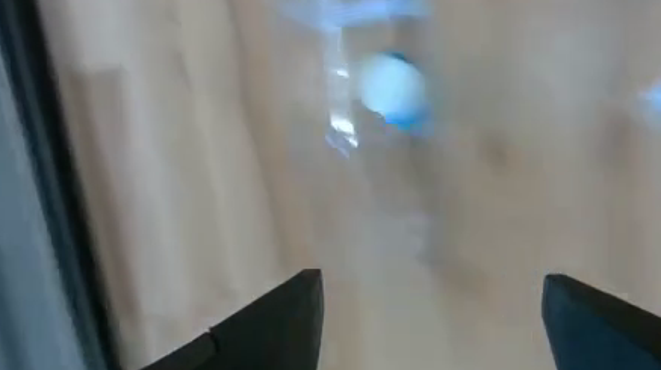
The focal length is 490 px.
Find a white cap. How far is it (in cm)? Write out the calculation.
Position in the image: (389, 88)
Edge pixels: (392, 53), (392, 124)
Size in pixels = 124 − 53 = 71 px
Actual size ≈ 4.6 cm
Distance = focal length × actual size ÷ size in pixels = 490 × 4.6 ÷ 71 = 31.7 cm
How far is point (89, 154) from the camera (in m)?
0.362
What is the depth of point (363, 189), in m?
0.341
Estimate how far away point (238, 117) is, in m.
0.347
